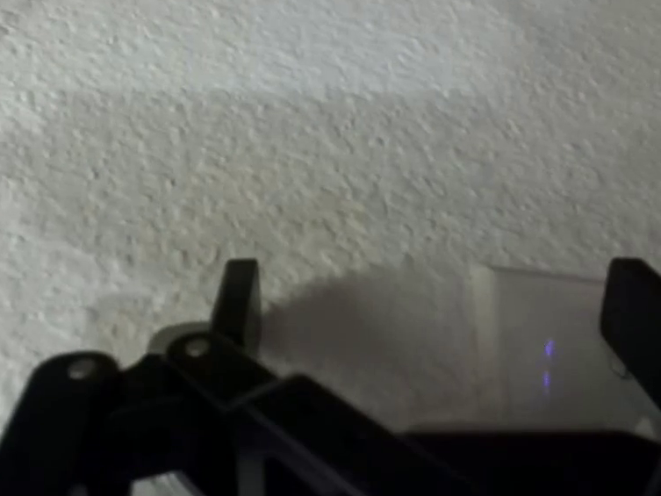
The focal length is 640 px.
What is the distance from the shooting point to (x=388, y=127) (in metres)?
0.219

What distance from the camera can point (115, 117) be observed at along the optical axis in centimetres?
20.6

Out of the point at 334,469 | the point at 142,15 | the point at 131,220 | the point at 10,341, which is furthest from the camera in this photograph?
the point at 142,15

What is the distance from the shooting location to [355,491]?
7.7cm

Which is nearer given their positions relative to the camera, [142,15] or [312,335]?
[312,335]

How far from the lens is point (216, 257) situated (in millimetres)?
177

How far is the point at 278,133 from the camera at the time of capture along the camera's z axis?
0.211m

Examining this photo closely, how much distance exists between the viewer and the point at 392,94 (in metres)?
0.231

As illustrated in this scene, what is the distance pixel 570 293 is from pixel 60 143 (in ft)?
0.520

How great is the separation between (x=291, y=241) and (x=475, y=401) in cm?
6.5

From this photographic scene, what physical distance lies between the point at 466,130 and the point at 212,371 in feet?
0.482

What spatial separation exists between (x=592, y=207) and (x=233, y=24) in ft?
0.483

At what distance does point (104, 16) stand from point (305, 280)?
0.140m

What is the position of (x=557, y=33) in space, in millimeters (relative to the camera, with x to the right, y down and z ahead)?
(95, -90, 269)

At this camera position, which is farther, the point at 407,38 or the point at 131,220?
the point at 407,38

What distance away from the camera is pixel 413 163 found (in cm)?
21.0

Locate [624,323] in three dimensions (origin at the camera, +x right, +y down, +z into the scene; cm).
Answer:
(6.9, 1.8, 15.4)

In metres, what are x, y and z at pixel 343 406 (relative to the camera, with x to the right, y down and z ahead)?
(0.002, 0.023, 0.093)

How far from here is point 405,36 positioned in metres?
0.255

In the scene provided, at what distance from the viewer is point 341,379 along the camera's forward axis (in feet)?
0.523

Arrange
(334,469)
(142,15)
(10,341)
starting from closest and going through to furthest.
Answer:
(334,469) < (10,341) < (142,15)

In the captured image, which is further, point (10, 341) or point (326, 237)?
point (326, 237)

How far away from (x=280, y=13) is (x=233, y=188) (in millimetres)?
97
